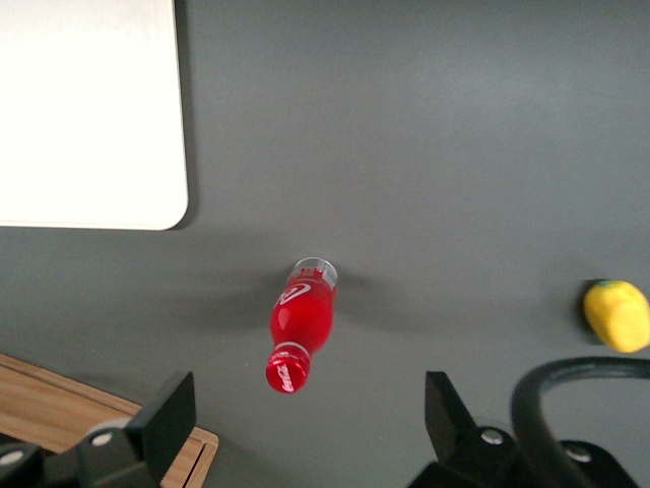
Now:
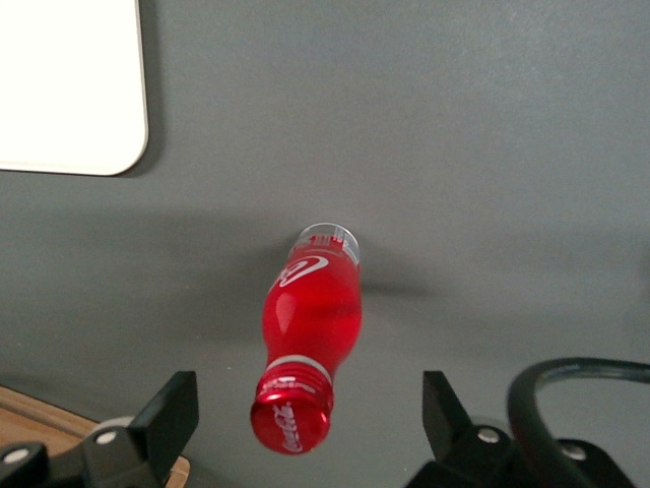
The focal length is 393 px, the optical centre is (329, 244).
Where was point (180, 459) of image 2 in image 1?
[208, 434]
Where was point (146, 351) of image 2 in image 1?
[186, 353]
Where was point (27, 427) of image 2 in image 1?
[103, 410]
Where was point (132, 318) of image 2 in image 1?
[176, 329]
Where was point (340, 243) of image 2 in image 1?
[321, 273]
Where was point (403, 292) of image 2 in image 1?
[370, 304]
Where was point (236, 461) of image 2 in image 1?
[253, 435]
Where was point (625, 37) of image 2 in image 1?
[508, 127]
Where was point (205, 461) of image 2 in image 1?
[230, 435]
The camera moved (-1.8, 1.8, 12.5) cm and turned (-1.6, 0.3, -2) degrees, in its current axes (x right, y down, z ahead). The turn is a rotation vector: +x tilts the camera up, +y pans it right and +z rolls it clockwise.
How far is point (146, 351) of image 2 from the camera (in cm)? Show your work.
Match in image 1: (186, 353)
Lens distortion: small
Corrected for the turn = (186, 353) rotated by (1.6, -0.3, 2) degrees = (181, 336)
Shift in x = 181 − 146 = 35 px
Pixels from centre = 181 − 329 = -148 px
Depth = (focal length × move right − pixels from centre × move ahead) ÷ shift = (393 × (-1.8) − (-148) × 12.5) ÷ 35 = (-707.4 − (-1850)) ÷ 35 = 1142.6 ÷ 35 = 32.6 cm
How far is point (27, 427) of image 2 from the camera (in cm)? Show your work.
Match in image 1: (103, 410)
Lens distortion: small
Corrected for the turn = (103, 410) rotated by (1.6, -0.3, 2) degrees = (97, 390)
Shift in x = 97 − 27 = 70 px
Pixels from centre = 97 − 329 = -232 px
Depth = (focal length × move right − pixels from centre × move ahead) ÷ shift = (393 × (-1.8) − (-232) × 12.5) ÷ 70 = (-707.4 − (-2900)) ÷ 70 = 2192.6 ÷ 70 = 31.3 cm
